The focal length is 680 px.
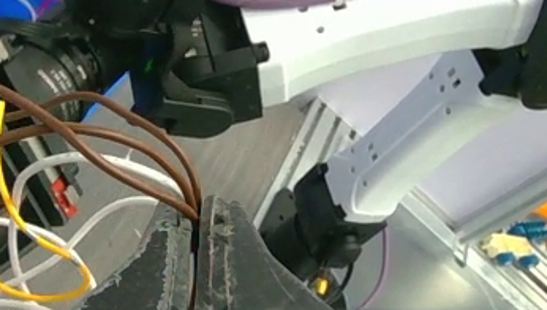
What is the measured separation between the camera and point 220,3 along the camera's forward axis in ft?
1.354

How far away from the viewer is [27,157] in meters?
0.303

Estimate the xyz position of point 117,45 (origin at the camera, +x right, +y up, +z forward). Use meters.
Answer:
(-0.086, 0.061, 0.369)

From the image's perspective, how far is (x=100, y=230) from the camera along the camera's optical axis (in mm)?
634

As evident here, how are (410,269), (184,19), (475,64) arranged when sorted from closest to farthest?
(184,19)
(475,64)
(410,269)

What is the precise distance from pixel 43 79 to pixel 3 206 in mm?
62

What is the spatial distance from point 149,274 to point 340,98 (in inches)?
36.00

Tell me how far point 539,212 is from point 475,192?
263mm

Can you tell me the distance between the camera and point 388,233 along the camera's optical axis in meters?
0.930

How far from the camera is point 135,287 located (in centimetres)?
9.0

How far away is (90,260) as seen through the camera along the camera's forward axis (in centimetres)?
60.9

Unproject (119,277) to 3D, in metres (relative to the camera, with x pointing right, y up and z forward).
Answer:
(-0.022, -0.017, 0.094)

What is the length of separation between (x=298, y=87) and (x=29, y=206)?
0.184 meters

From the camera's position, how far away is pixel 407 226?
3.185 feet

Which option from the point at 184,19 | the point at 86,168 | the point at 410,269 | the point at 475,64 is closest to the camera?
the point at 184,19

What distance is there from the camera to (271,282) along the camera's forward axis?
0.303 feet

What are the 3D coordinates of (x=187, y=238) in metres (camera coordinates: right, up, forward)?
(-0.015, -0.015, 0.120)

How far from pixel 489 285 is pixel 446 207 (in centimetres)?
12.3

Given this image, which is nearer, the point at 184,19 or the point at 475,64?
the point at 184,19

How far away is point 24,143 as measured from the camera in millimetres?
301

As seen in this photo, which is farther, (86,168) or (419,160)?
(86,168)

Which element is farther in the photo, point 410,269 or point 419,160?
point 410,269

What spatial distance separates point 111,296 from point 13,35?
27.9cm
